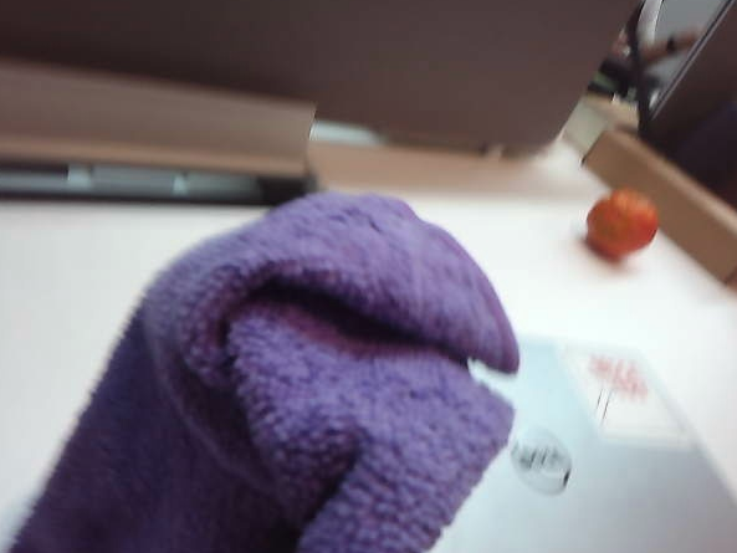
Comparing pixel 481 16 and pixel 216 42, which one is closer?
pixel 216 42

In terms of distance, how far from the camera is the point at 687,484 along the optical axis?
39.5 centimetres

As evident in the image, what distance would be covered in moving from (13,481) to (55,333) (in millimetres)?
95

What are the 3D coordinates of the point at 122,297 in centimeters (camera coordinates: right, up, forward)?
(-16.2, -1.4, 37.6)

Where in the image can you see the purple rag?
(332, 403)

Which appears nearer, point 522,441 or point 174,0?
point 522,441

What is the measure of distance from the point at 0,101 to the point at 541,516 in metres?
0.488

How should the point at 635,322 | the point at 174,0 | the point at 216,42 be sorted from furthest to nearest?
the point at 635,322, the point at 216,42, the point at 174,0

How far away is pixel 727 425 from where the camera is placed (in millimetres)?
504

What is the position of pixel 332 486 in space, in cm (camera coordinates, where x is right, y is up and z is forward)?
(-0.5, -3.1, 8.4)

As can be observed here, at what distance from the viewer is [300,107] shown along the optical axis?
1.898ft

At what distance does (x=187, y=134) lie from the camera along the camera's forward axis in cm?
53.0

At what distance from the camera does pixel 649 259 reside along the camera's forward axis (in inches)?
29.24

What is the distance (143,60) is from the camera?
503 millimetres

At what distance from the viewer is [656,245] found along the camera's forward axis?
0.788 m

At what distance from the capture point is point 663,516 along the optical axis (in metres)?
0.362

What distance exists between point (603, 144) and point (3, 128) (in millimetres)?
828

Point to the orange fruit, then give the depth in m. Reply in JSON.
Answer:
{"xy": [620, 224], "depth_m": 0.665}

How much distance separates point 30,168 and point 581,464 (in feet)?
1.510
